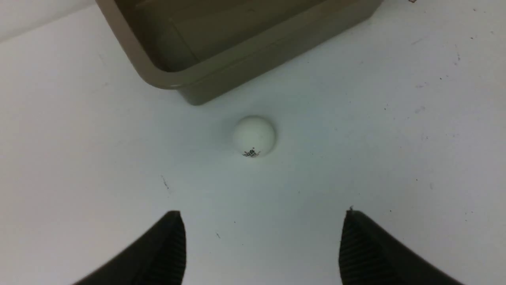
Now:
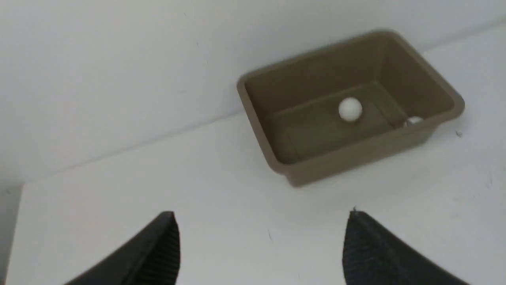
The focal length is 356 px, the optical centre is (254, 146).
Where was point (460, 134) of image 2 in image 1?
[414, 1]
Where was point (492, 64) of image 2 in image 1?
out of view
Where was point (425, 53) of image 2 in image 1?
out of view
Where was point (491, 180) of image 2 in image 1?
[460, 57]
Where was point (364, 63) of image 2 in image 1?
out of view
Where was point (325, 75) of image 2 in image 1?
out of view
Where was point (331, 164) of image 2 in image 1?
[246, 63]
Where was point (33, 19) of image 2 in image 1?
out of view
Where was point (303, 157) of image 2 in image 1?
[202, 59]
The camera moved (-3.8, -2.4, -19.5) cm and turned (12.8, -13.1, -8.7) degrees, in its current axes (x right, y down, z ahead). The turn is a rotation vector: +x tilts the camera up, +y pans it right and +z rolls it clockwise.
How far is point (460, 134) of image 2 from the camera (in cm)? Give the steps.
Same point in image 1: (414, 1)
Lens distortion: small
With the camera's turn undone = (414, 1) rotated by (-12.8, 13.1, 8.7) degrees = (528, 107)
Parallax in x = 528 - 460 = 68 px
Pixels from centre = 528 - 254 = 274 px
Depth = (focal length * move right - pixels from centre * move ahead) / parallax = (356 * (-3.8) - 274 * (-19.5)) / 68 = (-1352.8 - (-5343)) / 68 = 3990.2 / 68 = 58.7 cm
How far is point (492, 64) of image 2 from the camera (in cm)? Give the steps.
Same point in image 1: out of view, so can't triangulate
Depth by eye ~ 66.6 cm
